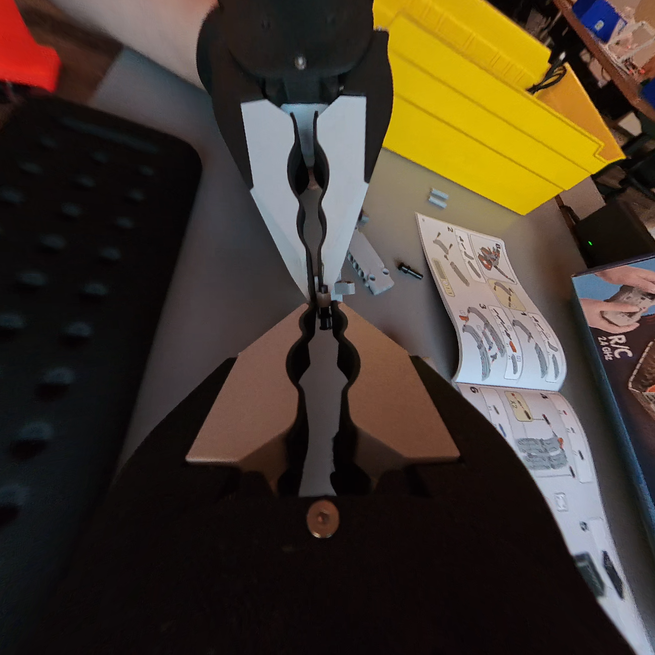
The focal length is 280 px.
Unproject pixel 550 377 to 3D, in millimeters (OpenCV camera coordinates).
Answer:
(200, 44, 248)

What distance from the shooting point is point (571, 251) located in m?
0.39

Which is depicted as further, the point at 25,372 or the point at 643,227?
the point at 643,227

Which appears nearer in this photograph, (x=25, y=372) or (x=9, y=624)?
(x=9, y=624)

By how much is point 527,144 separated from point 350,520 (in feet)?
1.29

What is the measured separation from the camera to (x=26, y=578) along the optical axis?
9.3 cm

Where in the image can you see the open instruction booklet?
(497, 318)

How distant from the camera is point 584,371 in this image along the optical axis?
28.7cm

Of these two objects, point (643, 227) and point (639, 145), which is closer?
point (643, 227)

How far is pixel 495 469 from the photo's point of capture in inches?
2.43

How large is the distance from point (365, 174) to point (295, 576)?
6.04 inches

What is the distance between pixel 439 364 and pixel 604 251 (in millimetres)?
374

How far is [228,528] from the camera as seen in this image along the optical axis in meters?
0.05

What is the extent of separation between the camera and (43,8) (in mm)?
1114

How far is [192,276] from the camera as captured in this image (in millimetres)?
175

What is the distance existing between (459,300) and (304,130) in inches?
7.02

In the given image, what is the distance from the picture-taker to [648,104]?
139.0 cm

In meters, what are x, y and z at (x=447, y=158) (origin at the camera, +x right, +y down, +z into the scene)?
(0.139, -0.196, 0.319)
